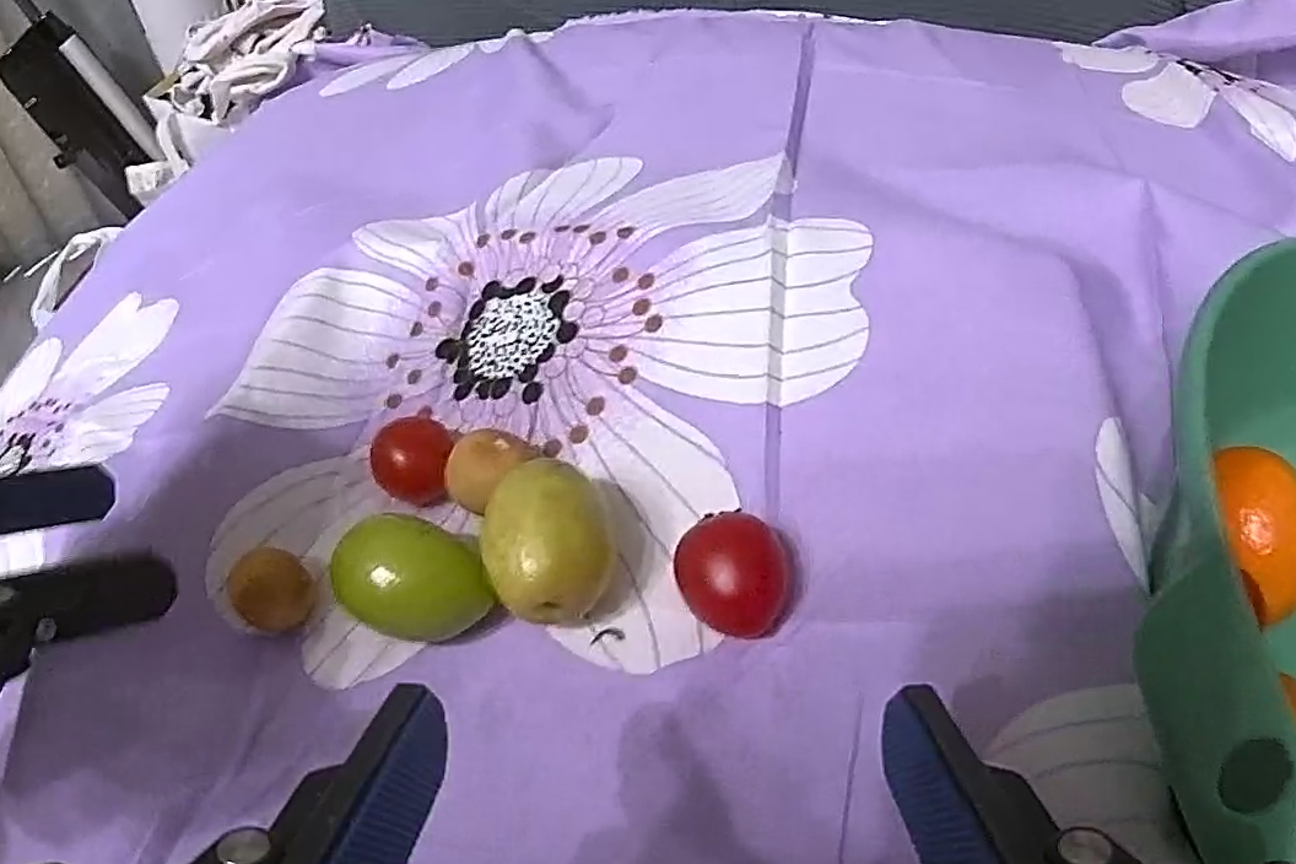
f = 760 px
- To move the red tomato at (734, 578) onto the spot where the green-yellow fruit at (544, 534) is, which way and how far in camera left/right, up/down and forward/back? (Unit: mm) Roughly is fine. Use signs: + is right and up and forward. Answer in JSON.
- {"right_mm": -45, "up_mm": 10, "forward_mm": 4}
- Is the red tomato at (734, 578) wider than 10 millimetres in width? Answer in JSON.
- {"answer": true}
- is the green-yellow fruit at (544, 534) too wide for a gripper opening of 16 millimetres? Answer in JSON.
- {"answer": true}
